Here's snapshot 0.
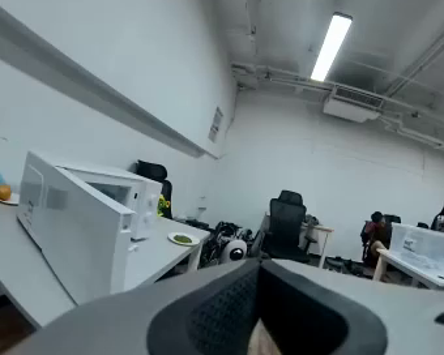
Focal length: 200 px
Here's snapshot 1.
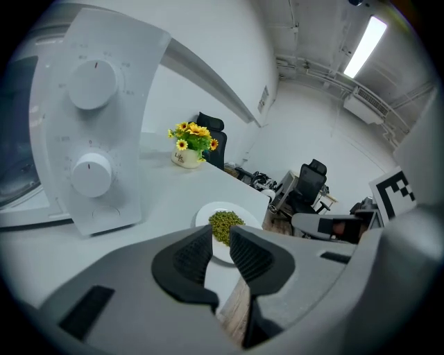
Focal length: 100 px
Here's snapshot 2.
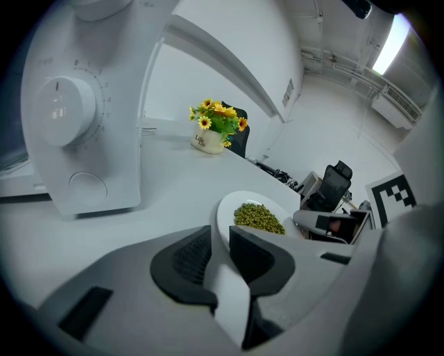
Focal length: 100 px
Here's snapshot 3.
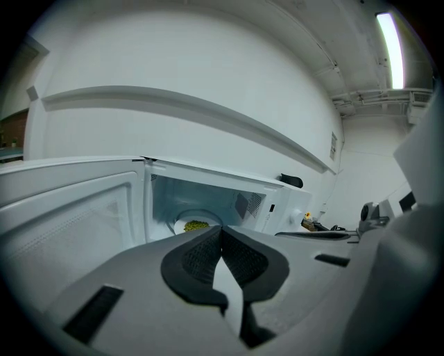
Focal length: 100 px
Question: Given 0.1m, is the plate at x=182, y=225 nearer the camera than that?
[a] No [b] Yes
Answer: [a]

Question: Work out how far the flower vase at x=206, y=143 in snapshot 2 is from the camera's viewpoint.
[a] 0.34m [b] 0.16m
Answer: [a]

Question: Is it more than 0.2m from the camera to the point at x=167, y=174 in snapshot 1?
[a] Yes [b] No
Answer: [a]

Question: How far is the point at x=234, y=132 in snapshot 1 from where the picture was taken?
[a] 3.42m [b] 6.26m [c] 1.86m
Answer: [c]

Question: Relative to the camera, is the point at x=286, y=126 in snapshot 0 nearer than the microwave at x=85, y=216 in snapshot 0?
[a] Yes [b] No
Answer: [b]

